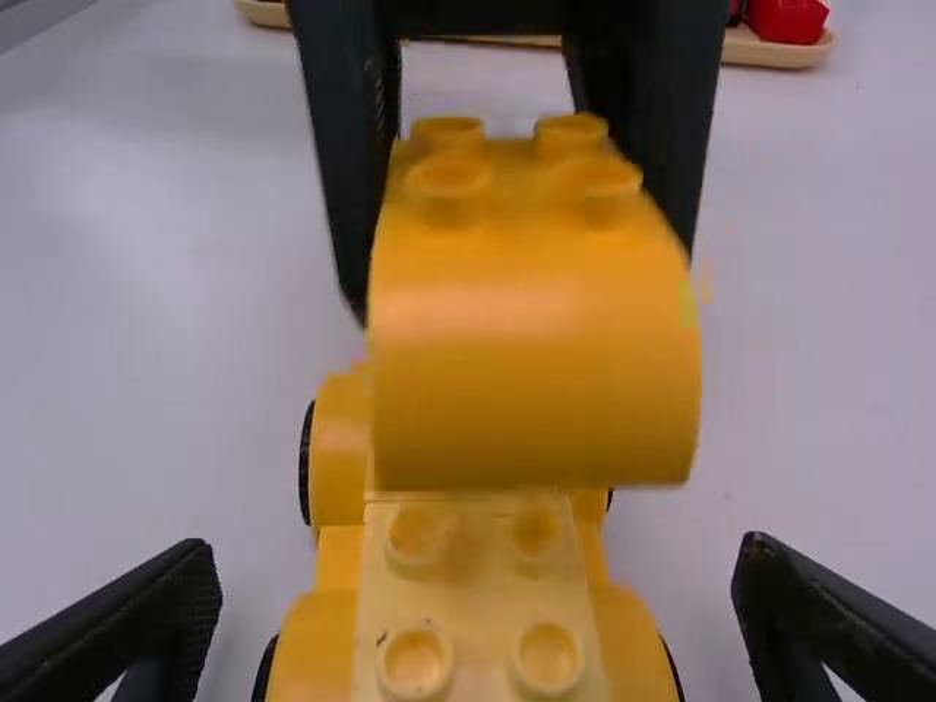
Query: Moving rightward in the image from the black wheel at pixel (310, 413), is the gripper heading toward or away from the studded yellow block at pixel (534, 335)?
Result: Toward
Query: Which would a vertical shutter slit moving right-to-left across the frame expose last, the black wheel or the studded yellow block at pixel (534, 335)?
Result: The black wheel
